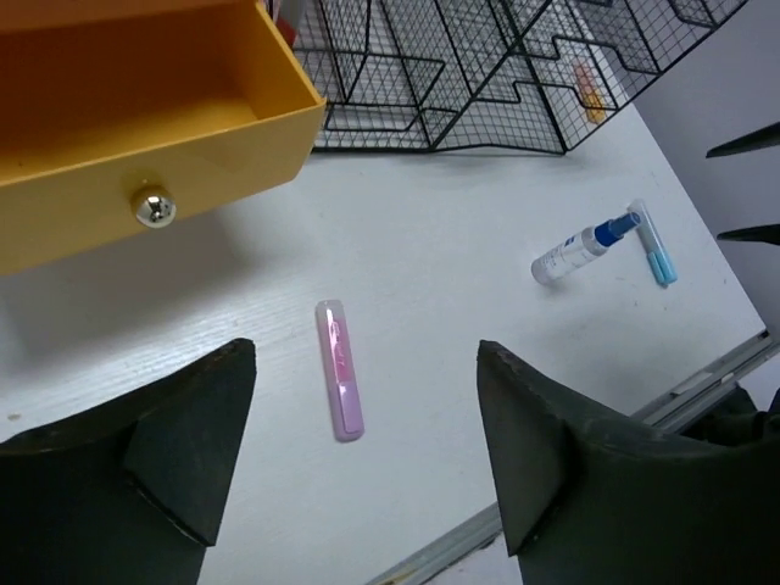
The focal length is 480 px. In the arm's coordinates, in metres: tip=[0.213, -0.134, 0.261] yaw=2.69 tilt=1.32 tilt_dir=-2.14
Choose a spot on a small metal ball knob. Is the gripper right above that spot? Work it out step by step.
Small metal ball knob: at (152, 201)
Where the gripper would land: (242, 442)
Gap right in the picture ≈ -0.080 m
Gap up in the picture ≈ 0.103 m
Picture right, in the arm's axes = (cos(yaw), sin(yaw)) = (cos(2.69), sin(2.69)) = (-0.900, 0.436)
Picture up, in the arm's axes = (-sin(yaw), cos(yaw)) = (-0.436, -0.900)
Move = gap right × picture right + gap up × picture up = -0.080 × (-0.900, 0.436) + 0.103 × (-0.436, -0.900) = (0.027, -0.128) m
Goal = tip + move = (0.213, -0.134) + (0.027, -0.128) = (0.240, -0.262) m
Length of the move = √(0.027² + (-0.128)²) = 0.131 m
Lined up (within 0.02 m)? 0.131 ≥ 0.02, so no
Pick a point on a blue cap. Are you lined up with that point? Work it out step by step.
Blue cap: at (611, 232)
Where the gripper would land: (242, 442)
Gap right in the picture ≈ 0.301 m
Gap up in the picture ≈ 0.193 m
Picture right, in the arm's axes = (cos(yaw), sin(yaw)) = (cos(2.69), sin(2.69)) = (-0.900, 0.436)
Picture up, in the arm's axes = (-sin(yaw), cos(yaw)) = (-0.436, -0.900)
Move = gap right × picture right + gap up × picture up = 0.301 × (-0.900, 0.436) + 0.193 × (-0.436, -0.900) = (-0.355, -0.042) m
Goal = tip + move = (0.213, -0.134) + (-0.355, -0.042) = (-0.142, -0.176) m
Length of the move = √((-0.355)² + (-0.042)²) = 0.357 m
Lined up (within 0.02 m)? 0.357 ≥ 0.02, so no
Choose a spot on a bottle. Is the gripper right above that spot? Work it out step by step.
Bottle: at (589, 244)
Where the gripper would land: (242, 442)
Gap right in the picture ≈ 0.297 m
Gap up in the picture ≈ 0.191 m
Picture right, in the arm's axes = (cos(yaw), sin(yaw)) = (cos(2.69), sin(2.69)) = (-0.900, 0.436)
Picture up, in the arm's axes = (-sin(yaw), cos(yaw)) = (-0.436, -0.900)
Move = gap right × picture right + gap up × picture up = 0.297 × (-0.900, 0.436) + 0.191 × (-0.436, -0.900) = (-0.351, -0.042) m
Goal = tip + move = (0.213, -0.134) + (-0.351, -0.042) = (-0.138, -0.176) m
Length of the move = √((-0.351)² + (-0.042)²) = 0.354 m
Lined up (within 0.02 m)? 0.354 ≥ 0.02, so no
